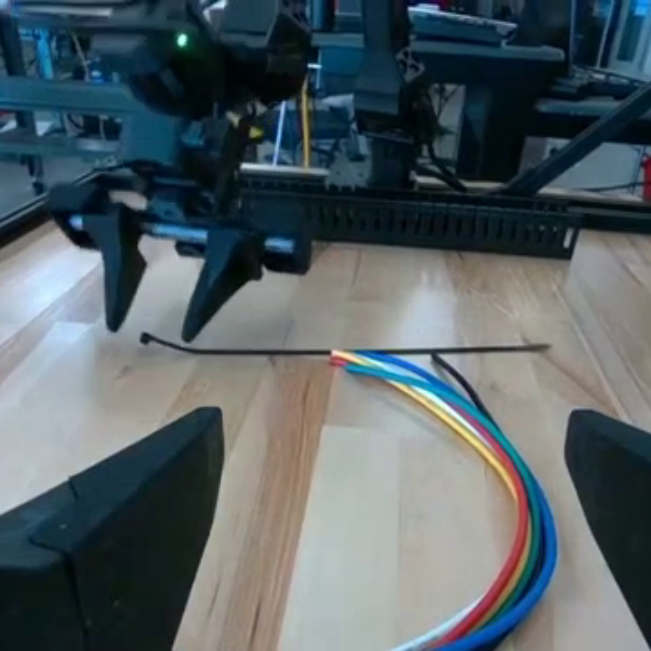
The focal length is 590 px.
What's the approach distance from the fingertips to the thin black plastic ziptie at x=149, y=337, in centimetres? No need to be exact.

~31 cm

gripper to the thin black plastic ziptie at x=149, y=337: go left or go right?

left

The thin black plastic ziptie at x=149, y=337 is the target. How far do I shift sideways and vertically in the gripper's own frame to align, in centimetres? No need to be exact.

16 cm left; 10 cm down

